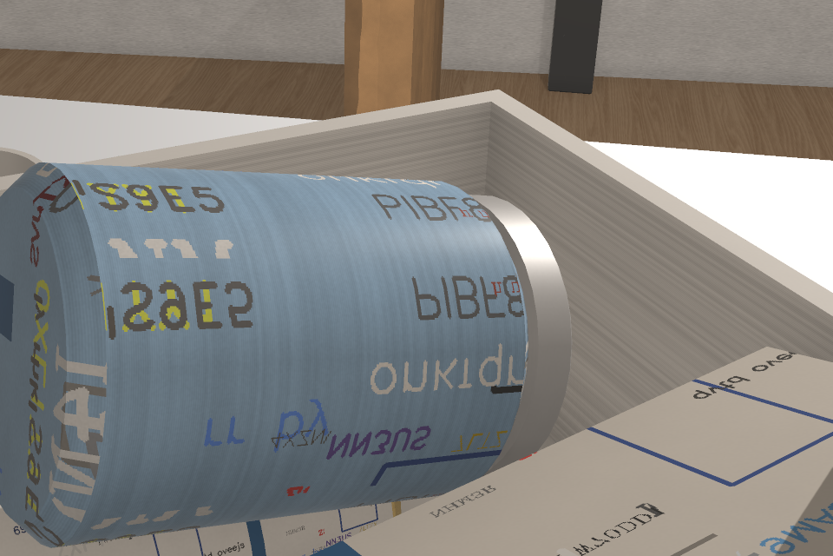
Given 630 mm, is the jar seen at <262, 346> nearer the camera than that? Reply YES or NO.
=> YES.
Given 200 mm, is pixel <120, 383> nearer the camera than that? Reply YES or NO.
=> NO.
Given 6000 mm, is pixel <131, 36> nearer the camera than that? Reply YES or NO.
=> YES.
